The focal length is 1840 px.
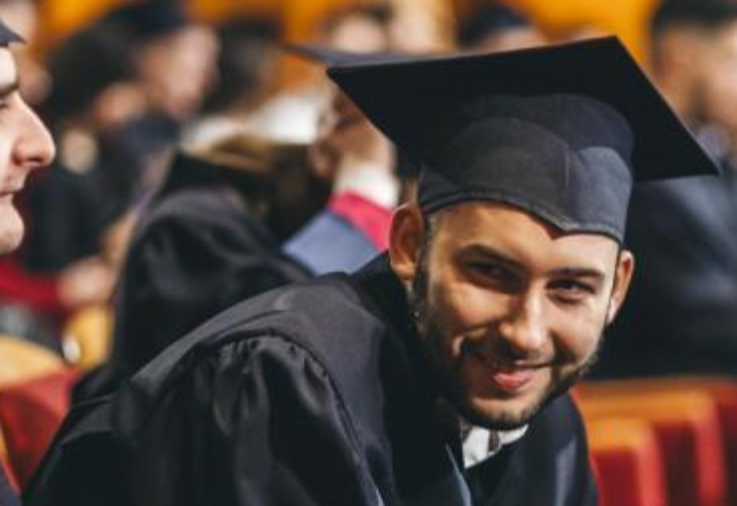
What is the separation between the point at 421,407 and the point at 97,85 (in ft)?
17.1

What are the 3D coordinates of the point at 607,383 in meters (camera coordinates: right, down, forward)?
(0.68, 0.37, 5.21)

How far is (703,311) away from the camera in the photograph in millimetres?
5666

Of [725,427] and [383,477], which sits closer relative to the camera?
[383,477]

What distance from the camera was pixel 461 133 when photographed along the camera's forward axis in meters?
2.21

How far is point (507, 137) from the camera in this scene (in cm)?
218

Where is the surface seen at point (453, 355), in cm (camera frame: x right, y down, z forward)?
(10, 12, 219)

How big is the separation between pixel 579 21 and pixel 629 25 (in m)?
1.66

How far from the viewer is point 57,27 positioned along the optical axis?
36.3 feet

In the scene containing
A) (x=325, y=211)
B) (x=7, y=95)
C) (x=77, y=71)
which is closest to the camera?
(x=7, y=95)

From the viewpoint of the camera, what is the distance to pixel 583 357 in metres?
2.20

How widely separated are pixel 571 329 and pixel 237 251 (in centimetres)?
145

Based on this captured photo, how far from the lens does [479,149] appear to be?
218 cm

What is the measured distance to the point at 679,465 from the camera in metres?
4.53

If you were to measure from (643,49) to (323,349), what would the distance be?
32.1ft

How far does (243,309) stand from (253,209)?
1.38m

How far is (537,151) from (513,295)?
171mm

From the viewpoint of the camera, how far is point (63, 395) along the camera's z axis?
3129 mm

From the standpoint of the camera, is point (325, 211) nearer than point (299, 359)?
No

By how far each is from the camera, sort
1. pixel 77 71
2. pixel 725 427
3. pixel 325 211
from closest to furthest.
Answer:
1. pixel 325 211
2. pixel 725 427
3. pixel 77 71

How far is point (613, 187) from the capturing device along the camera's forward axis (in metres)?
2.21

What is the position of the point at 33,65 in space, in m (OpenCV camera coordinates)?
(-1.55, -0.87, 8.64)

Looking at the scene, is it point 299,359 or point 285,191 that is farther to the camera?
point 285,191
